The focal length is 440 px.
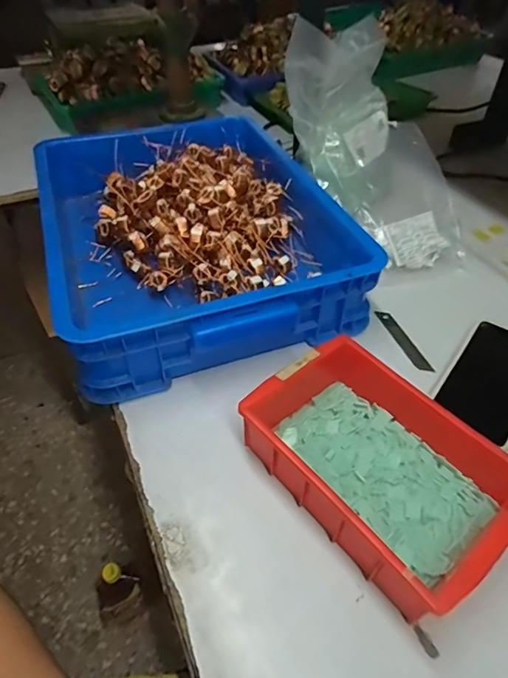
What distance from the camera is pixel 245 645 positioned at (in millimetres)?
300

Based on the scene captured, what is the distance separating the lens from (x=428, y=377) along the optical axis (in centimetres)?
46.5

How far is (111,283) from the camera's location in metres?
0.546

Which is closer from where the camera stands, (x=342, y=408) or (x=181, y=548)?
(x=181, y=548)

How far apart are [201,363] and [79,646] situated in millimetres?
808

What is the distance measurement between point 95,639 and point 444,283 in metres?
0.950

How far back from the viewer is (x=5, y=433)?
1.218m

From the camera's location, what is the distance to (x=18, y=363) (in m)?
1.401

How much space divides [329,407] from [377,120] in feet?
1.384

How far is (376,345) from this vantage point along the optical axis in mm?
498

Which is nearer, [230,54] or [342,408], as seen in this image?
[342,408]

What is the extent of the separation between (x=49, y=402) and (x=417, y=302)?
1117 millimetres

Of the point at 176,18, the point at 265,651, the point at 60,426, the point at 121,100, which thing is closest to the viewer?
the point at 265,651

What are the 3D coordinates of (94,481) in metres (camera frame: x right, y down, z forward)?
(-0.406, 0.365, 1.124)

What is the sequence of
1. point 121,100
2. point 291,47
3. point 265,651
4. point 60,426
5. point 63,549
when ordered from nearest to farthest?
1. point 265,651
2. point 291,47
3. point 121,100
4. point 63,549
5. point 60,426

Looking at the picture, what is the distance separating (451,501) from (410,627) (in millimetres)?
100

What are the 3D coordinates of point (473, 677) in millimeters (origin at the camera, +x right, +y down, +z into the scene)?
(144, 223, 290)

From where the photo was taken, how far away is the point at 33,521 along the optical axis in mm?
1061

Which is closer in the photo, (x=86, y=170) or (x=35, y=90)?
(x=86, y=170)

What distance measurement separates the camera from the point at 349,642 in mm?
301

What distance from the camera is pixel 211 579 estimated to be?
328mm

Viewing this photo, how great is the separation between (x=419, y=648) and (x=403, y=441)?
0.500 ft

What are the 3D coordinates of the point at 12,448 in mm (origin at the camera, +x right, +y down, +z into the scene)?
(-651, 296, 1189)
